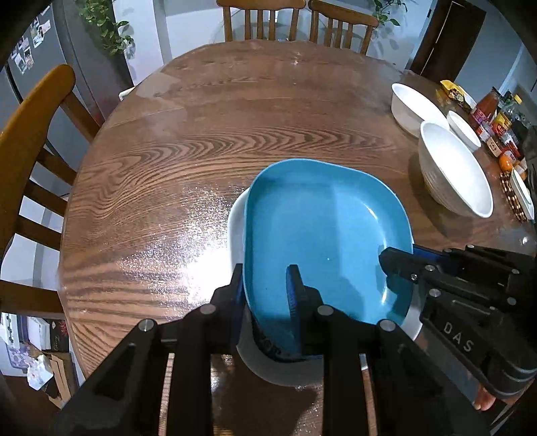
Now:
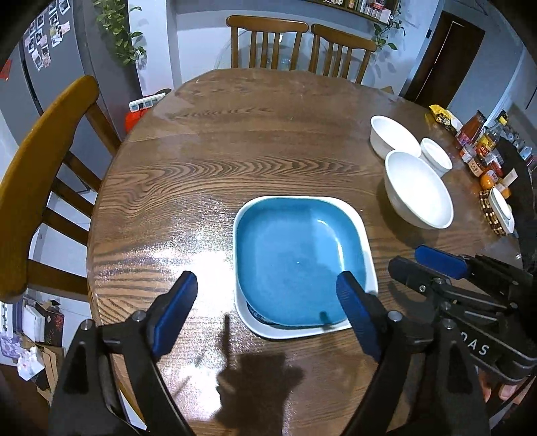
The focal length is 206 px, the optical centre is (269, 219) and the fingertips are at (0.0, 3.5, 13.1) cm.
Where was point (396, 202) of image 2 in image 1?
[436, 182]
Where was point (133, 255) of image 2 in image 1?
[105, 269]
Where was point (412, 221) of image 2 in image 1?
[452, 205]
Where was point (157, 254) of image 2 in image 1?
[131, 266]
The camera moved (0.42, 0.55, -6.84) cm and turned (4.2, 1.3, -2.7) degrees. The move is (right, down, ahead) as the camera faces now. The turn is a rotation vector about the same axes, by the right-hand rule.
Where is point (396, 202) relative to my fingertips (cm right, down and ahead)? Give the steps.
In image 1: (436, 182)
Lens distortion: too large to triangulate
Depth by eye ~ 23.0 cm
Right of the camera ~ 16.4 cm
Down from the camera ~ -2.1 cm
Offset = (right, down, depth) - fingertips = (16.4, -2.1, 23.0) - (0.0, 3.5, 13.1) = (16.4, -5.6, 9.9) cm
If I closed now, would that point be between the fingertips? no
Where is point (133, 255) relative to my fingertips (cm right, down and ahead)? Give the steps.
In image 1: (105, 269)
Lens distortion: too large to triangulate
Depth by eye ~ 19.8 cm
Right of the camera ~ -15.8 cm
Down from the camera ~ 4.2 cm
Offset = (right, down, depth) - fingertips = (-15.8, 4.2, 19.8) - (0.0, 3.5, 13.1) = (-15.8, 0.7, 6.7) cm
If I closed now, would that point be between the fingertips? no
